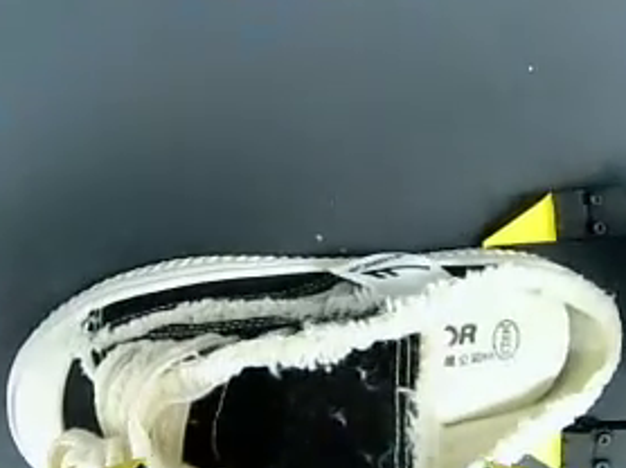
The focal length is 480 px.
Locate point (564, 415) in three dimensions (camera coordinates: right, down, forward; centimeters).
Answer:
(10.1, 7.0, 16.2)

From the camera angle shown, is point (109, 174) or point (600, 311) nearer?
point (600, 311)

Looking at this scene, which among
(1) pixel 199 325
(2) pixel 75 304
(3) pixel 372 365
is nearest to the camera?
(3) pixel 372 365

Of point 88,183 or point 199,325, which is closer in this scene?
point 199,325

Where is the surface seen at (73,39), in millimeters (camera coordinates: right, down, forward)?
(-126, -108, 217)

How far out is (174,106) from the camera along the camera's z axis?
214 millimetres

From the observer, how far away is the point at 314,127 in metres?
0.21

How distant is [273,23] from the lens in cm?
21.4

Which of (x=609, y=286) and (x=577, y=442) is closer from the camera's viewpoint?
(x=577, y=442)

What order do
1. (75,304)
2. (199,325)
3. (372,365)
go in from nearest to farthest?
(372,365) → (199,325) → (75,304)

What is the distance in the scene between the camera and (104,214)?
214 millimetres

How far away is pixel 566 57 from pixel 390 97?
0.10 meters

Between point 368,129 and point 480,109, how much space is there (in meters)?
0.06

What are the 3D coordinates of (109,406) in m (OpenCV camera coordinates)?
(-0.067, 0.054, 0.137)

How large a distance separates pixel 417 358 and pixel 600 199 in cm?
11.4

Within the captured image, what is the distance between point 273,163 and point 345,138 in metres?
0.03

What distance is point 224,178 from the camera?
21.3 cm

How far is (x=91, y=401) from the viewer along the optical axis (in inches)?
5.93

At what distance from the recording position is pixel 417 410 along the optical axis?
11.1 centimetres

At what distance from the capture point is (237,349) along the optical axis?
0.12m

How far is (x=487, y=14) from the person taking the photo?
211 mm

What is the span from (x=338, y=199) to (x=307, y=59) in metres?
0.07
